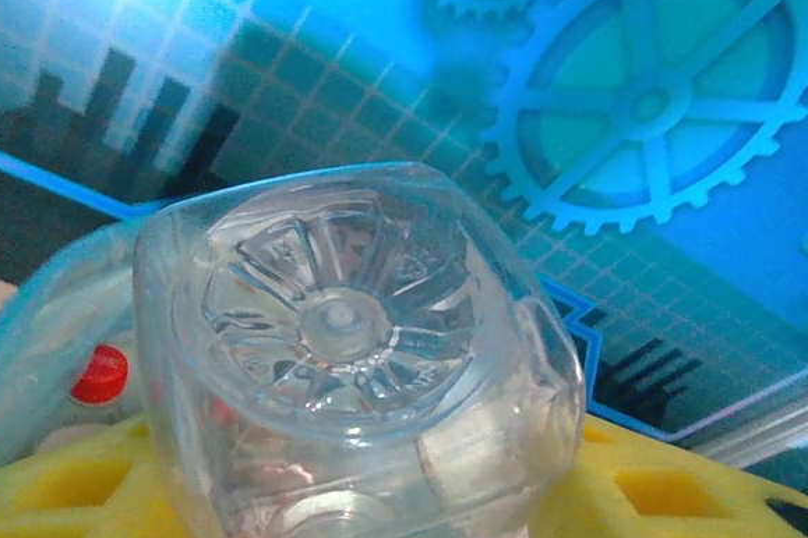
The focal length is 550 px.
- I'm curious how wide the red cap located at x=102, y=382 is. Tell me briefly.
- Around 2 cm across.
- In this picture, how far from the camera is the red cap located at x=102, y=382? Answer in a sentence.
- Its depth is about 29 cm.
